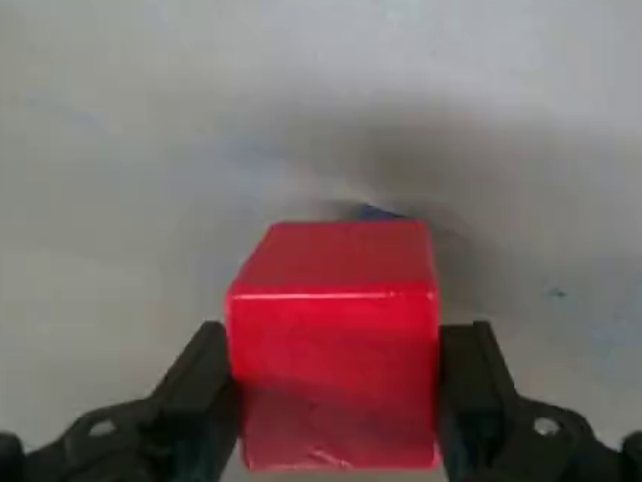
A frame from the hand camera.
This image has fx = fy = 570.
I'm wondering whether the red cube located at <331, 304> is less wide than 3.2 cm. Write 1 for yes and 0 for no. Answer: 0
